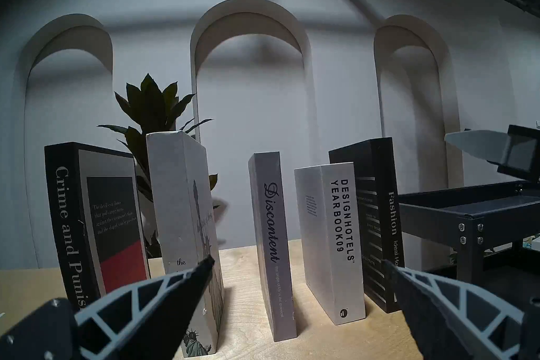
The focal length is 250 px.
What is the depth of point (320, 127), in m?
1.73
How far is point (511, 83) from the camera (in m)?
2.20
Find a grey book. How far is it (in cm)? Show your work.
Position in the image: (263, 164)
Opposite edges: (263, 152), (281, 340)
Size in pixels = √((281 - 263)² + (340 - 152)²) = 189 px
True size ≈ 23.8 cm
Distance = focal length · true size / size in pixels = 250 · 23.8 / 189 = 31.5 cm
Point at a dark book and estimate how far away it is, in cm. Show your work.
Position in the image: (370, 155)
Opposite edges: (359, 142), (377, 304)
Size in pixels = √((377 - 359)² + (304 - 142)²) = 163 px
True size ≈ 25.1 cm
Distance = focal length · true size / size in pixels = 250 · 25.1 / 163 = 38.5 cm
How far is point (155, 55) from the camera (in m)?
1.43
